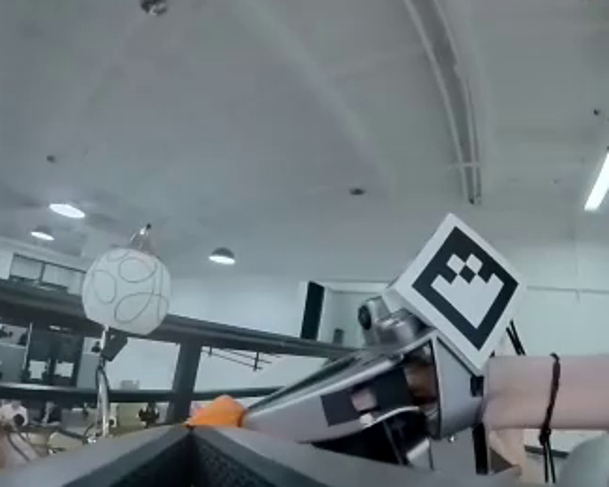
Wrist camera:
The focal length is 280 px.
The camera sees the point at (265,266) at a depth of 618cm.
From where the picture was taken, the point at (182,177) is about 397cm away.
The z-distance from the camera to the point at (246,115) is 314cm.
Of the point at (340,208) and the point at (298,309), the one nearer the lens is the point at (340,208).
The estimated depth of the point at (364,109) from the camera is 316cm.
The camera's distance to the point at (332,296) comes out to 632cm.
